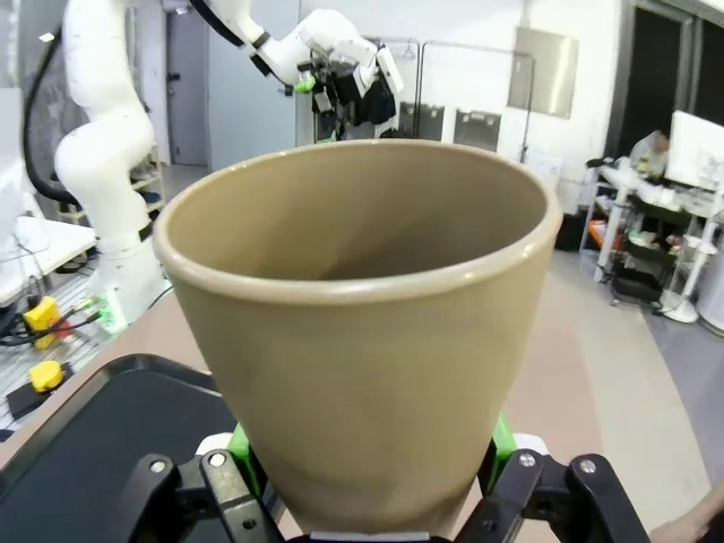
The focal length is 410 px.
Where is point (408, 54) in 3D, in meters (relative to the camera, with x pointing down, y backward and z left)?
(-2.113, -3.333, -0.408)

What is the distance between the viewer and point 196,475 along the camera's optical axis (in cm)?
9.4

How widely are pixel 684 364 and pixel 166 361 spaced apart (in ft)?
7.801

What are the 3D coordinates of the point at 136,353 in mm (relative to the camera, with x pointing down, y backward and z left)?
(83, -447, 280)

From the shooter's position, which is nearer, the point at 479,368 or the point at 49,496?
the point at 479,368

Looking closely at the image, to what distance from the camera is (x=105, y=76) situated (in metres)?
0.500

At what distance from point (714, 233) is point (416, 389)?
9.663 feet

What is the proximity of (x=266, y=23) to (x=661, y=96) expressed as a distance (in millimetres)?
3826

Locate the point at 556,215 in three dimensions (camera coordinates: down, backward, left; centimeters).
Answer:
(-1.2, -6.7, -3.4)

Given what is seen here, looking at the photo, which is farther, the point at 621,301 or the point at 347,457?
the point at 621,301

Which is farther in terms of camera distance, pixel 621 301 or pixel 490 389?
pixel 621 301

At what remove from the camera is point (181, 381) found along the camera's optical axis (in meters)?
0.409

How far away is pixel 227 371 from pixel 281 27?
13.163 ft

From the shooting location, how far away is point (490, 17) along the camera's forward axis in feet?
9.849

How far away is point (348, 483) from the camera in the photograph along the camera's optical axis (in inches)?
3.20

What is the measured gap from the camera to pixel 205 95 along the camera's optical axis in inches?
158.41

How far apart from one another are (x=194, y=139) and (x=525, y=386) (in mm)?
4804

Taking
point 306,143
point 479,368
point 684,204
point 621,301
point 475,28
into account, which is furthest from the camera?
point 306,143

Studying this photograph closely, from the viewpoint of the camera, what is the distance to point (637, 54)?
9.100 ft

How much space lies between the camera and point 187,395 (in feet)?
1.292

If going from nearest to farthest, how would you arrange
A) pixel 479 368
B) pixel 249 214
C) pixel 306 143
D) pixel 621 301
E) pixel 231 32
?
pixel 479 368 < pixel 249 214 < pixel 231 32 < pixel 621 301 < pixel 306 143

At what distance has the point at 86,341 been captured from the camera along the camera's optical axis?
0.660 m

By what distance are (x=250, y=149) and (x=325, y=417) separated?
165.60 inches
